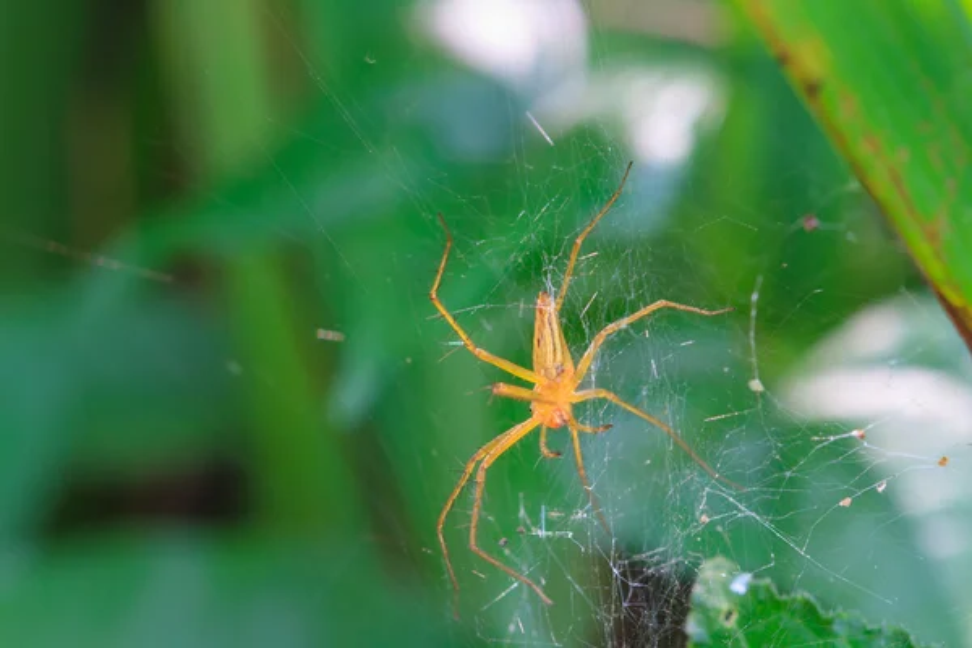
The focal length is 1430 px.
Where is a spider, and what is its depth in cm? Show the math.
Position in the image: (546, 392)
Endpoints: (456, 609), (630, 162)
Span in pixels = √((630 - 456)² + (609 - 162)²) = 480 px
Actual span ≈ 3.9 cm
Distance from the camera = focal length · actual span / span in pixels = 1430 · 3.9 / 480 = 11.6 cm
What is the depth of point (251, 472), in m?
0.147
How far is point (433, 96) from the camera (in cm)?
13.0
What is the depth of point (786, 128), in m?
0.129
